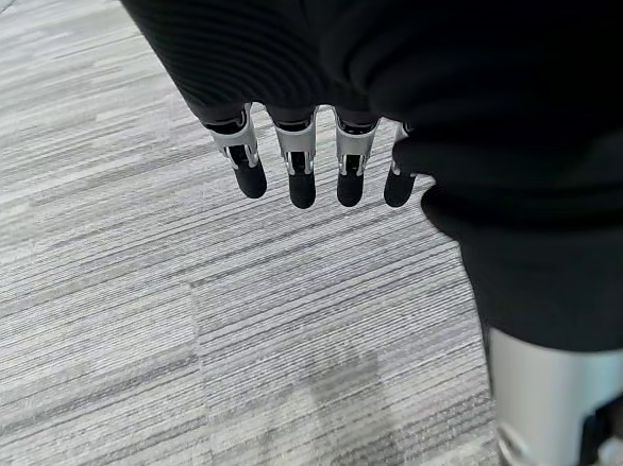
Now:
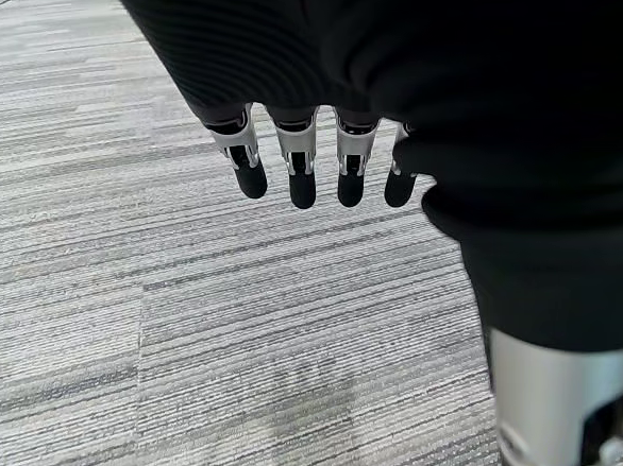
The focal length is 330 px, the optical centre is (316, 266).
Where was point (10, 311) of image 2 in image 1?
[81, 317]
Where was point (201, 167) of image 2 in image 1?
[221, 164]
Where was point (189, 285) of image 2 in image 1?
[228, 278]
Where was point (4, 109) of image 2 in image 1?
[30, 127]
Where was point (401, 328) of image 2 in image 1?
[420, 300]
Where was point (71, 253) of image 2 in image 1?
[122, 260]
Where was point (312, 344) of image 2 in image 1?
[341, 322]
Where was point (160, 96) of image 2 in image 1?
[170, 93]
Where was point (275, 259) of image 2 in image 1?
[300, 247]
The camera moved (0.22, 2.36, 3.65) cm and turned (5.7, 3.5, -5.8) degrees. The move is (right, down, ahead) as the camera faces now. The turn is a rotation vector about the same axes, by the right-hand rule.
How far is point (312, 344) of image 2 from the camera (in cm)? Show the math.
Match in image 1: (341, 322)
Lens distortion: small
With the camera's turn undone = (341, 322) rotated by (-5.7, -3.5, 5.8) degrees = (314, 358)
Parallax in y = 358 − 344 = 14 px
Pixels from centre = 358 − 266 = 92 px
Depth = (focal length × move down − pixels from centre × move ahead) ÷ parallax = (330 × 2.36 − 92 × 3.65) ÷ 14 = (778.8 − 335.8) ÷ 14 = 443 ÷ 14 = 31.6 cm
